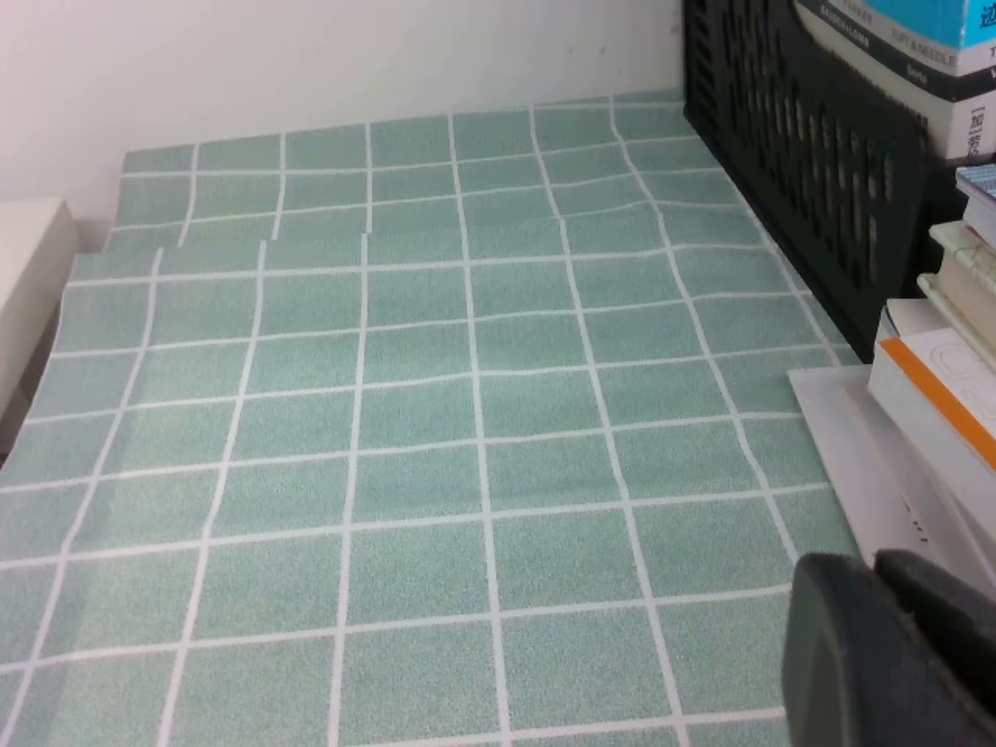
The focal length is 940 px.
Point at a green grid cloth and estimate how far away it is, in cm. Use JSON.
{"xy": [436, 405], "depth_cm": 38.2}
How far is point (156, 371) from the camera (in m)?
0.41
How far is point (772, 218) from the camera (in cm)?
46.2
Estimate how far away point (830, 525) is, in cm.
32.4
